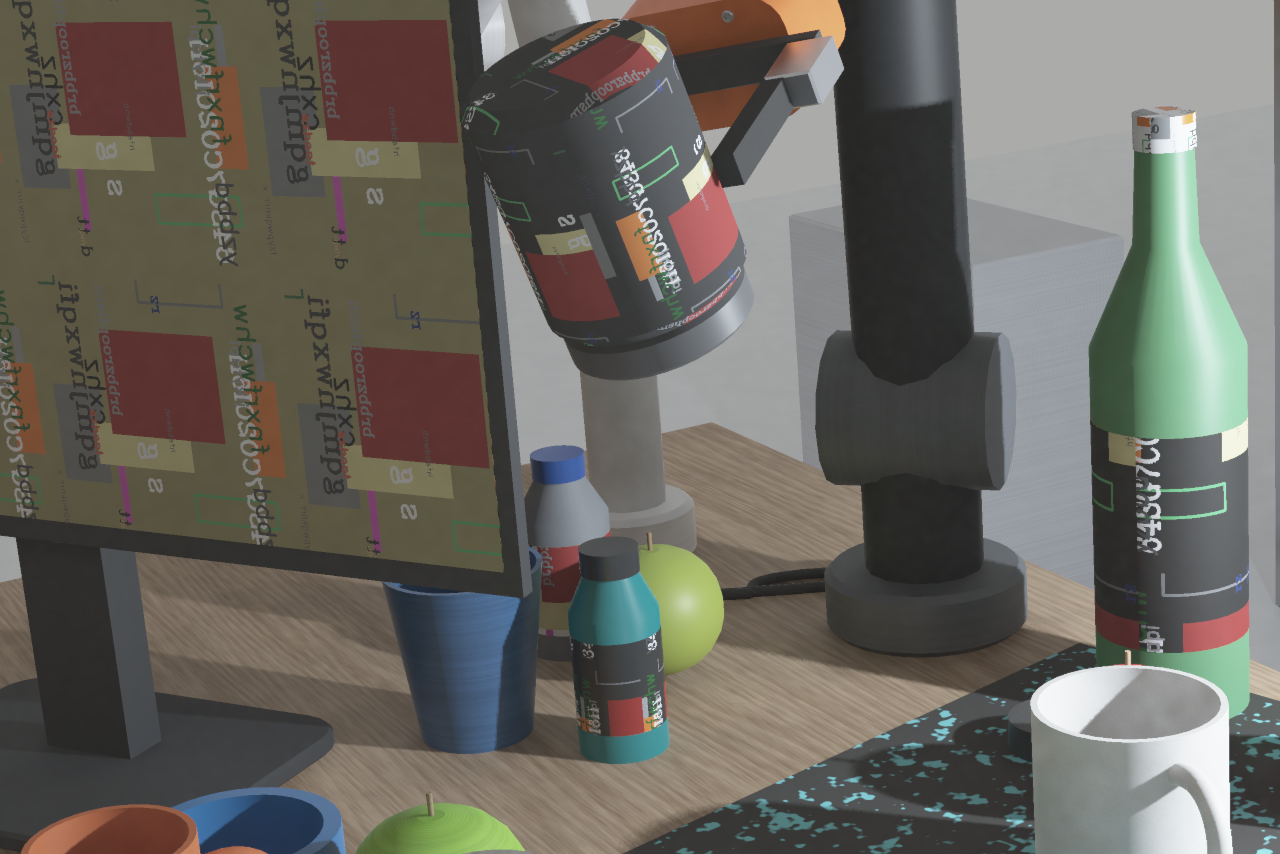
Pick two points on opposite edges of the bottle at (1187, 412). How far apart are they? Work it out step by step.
Actual size ≈ 7.5 cm
Edge pixels: (1090, 413), (1247, 412)
Size in the image = √((1247 − 1090)² + (413 − 412)²) = 157 px
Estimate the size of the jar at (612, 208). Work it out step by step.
Actual size ≈ 12.9 cm
Edge pixels: (546, 35), (674, 368)
Size in the image = √((674 − 546)² + (368 − 35)²) = 357 px
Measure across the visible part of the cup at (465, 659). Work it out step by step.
Actual size ≈ 6.8 cm
Edge pixels: (406, 674), (537, 643)
Size in the image = √((537 − 406)² + (674 − 643)²) = 135 px
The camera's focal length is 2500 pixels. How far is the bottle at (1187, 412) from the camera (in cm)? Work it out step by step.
Distance from the camera = focal length × actual size ÷ size in the image = 2500 × 7.5 ÷ 157 = 119.4 cm
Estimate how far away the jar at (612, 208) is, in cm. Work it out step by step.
Distance from the camera = focal length × actual size ÷ size in the image = 2500 × 12.9 ÷ 357 = 90.3 cm
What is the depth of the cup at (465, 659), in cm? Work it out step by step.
Distance from the camera = focal length × actual size ÷ size in the image = 2500 × 6.8 ÷ 135 = 125.9 cm
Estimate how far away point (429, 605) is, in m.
1.241
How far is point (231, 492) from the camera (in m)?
1.178
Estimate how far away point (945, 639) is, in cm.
134.5
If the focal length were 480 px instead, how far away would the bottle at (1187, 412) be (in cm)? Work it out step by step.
Distance from the camera = focal length × actual size ÷ size in the image = 480 × 7.5 ÷ 157 = 22.9 cm
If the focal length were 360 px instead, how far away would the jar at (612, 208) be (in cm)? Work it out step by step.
Distance from the camera = focal length × actual size ÷ size in the image = 360 × 12.9 ÷ 357 = 13.0 cm
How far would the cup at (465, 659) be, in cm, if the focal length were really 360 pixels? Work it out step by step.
Distance from the camera = focal length × actual size ÷ size in the image = 360 × 6.8 ÷ 135 = 18.1 cm
